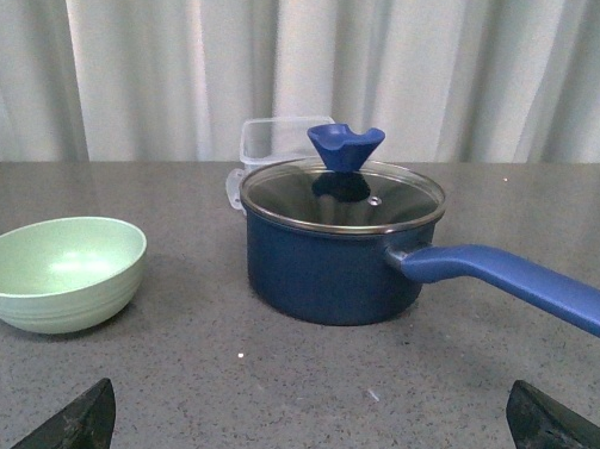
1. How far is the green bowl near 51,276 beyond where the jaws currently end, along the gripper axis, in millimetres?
298 millimetres
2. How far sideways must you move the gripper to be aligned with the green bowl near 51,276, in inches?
Left: 7.9 inches
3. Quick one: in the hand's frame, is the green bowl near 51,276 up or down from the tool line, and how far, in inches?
Down: 5.4 inches
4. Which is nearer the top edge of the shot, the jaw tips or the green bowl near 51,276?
The green bowl near 51,276
